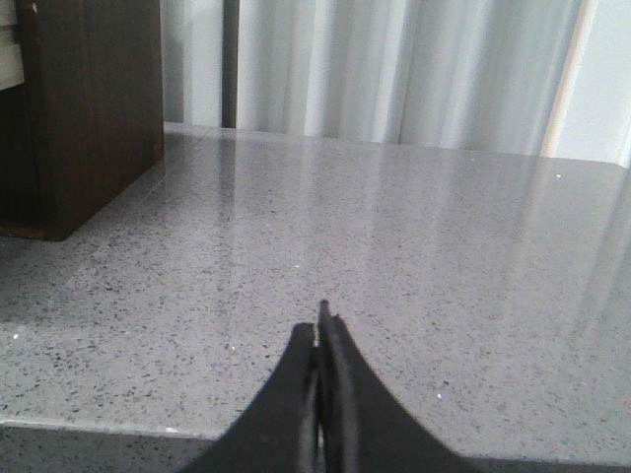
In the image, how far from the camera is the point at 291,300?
1.057ft

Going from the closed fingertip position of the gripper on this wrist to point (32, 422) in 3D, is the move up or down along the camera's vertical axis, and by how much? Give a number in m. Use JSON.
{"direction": "down", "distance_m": 0.054}

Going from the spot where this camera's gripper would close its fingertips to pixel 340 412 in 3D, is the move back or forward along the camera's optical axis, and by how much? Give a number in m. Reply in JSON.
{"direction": "back", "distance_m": 0.040}

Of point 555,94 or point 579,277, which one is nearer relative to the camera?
point 579,277

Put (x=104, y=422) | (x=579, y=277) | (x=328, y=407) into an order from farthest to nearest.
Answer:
1. (x=579, y=277)
2. (x=104, y=422)
3. (x=328, y=407)

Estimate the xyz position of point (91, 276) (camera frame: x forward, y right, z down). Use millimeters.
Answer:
(325, -147, 34)

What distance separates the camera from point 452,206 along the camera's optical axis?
0.534 meters

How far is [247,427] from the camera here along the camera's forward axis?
0.237ft

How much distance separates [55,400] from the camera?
0.224 meters

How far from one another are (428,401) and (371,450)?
0.198 m

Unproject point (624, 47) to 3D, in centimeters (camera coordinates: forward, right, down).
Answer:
(72.0, 46.0, -26.1)

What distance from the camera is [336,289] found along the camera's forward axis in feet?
1.116

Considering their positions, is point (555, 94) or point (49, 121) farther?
point (555, 94)

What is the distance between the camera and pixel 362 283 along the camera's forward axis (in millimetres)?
353

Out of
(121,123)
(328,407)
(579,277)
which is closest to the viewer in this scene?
(328,407)

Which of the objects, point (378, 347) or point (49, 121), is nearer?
point (378, 347)

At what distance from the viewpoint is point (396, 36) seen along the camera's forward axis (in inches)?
28.47

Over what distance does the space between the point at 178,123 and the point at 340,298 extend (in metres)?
0.552

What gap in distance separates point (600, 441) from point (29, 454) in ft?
0.864

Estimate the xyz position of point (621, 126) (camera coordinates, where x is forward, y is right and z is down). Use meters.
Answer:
(0.771, 0.487, -0.155)

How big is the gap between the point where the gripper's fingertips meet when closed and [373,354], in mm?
169

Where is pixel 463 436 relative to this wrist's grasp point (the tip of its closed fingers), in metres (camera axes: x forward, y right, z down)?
(0.112, 0.068, 0.066)

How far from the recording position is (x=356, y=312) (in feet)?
1.032

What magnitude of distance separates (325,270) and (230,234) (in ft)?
0.312

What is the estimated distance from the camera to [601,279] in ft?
1.309

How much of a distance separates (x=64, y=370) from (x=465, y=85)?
0.701 metres

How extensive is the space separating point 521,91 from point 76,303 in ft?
2.344
